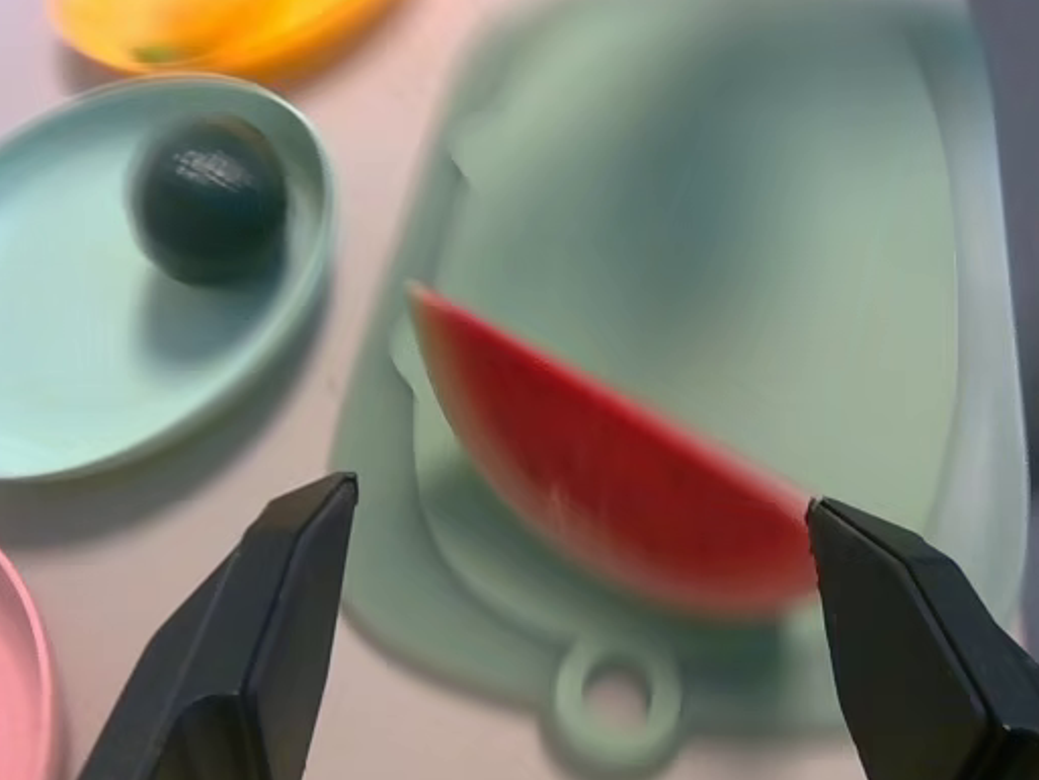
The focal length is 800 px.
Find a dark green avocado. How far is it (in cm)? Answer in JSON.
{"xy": [207, 185], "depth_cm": 28.3}
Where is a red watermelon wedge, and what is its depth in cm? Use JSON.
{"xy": [675, 519], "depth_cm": 18.8}
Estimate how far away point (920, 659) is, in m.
0.089
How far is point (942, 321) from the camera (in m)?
0.254
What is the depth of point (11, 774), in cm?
23.8
